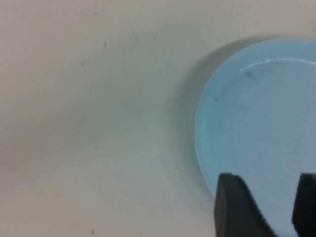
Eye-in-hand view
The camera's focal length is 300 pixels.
Find the depth of the spot at pixel [2, 64]. 0.284 m.
How far is the plate at [256, 113] from where the picture was taken? 0.280 m.
What is the depth value of the spot at pixel [99, 32]? 0.300 m.
i need the depth for the spot at pixel [166, 86] 0.284 m.
Compute the depth of the spot at pixel [90, 229] in camera coordinates. 0.240 m.
What is the depth value of the spot at pixel [77, 197]? 0.247 m.
What is the direct line distance between the plate at [256, 113] and the spot at pixel [7, 95]? 0.228 m.
